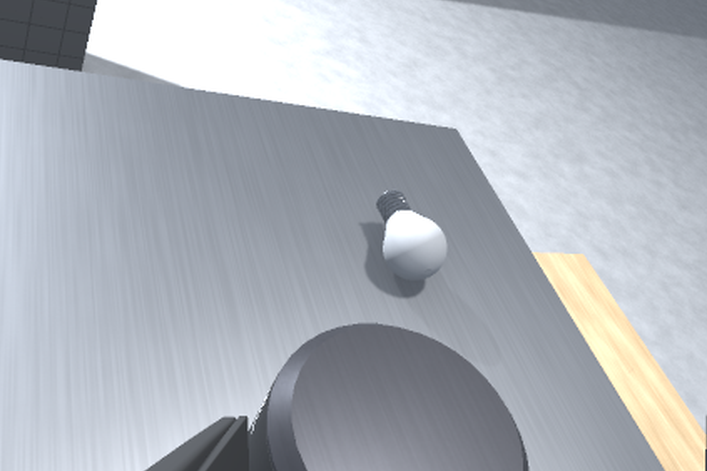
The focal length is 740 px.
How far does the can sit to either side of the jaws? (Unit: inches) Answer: left 0.8 in
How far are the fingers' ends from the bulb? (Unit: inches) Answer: about 9.5 in
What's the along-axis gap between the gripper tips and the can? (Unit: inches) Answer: about 0.7 in
